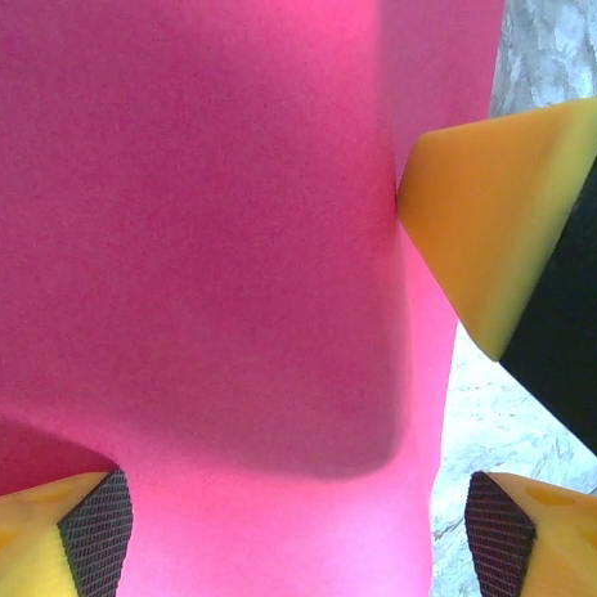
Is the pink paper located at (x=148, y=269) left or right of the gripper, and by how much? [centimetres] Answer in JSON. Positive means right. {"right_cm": -2.7}
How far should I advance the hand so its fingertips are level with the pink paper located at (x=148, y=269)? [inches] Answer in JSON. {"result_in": 0.7}
